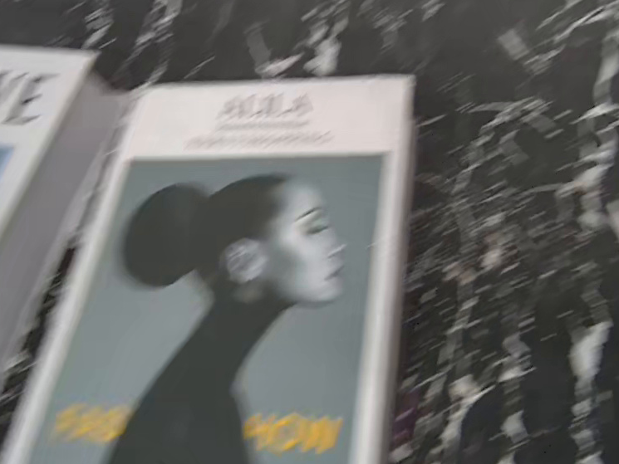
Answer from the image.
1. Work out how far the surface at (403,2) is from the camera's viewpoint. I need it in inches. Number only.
15.4
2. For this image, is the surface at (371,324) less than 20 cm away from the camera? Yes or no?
No.
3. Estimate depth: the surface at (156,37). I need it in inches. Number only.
17.7
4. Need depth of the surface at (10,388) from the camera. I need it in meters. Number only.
0.366
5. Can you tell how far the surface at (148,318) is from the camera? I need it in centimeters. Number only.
30.7
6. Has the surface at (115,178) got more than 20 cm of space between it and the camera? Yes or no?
Yes.
